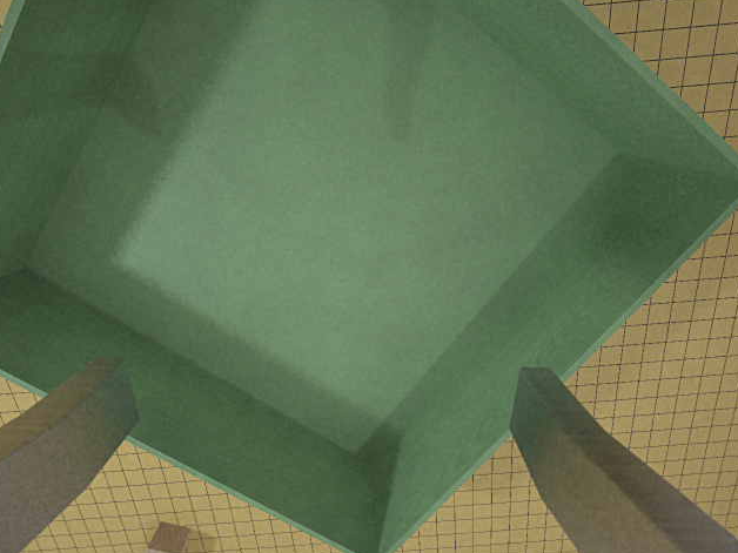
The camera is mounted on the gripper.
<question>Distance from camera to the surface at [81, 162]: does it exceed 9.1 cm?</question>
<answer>Yes</answer>
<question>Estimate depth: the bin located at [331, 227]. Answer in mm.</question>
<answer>228 mm</answer>
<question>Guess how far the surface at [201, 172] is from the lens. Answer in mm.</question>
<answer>218 mm</answer>
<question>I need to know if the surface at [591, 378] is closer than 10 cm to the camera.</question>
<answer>No</answer>
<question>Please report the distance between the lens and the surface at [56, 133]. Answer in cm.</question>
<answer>18.8 cm</answer>
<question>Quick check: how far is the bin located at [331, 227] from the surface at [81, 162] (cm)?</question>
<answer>13.6 cm</answer>
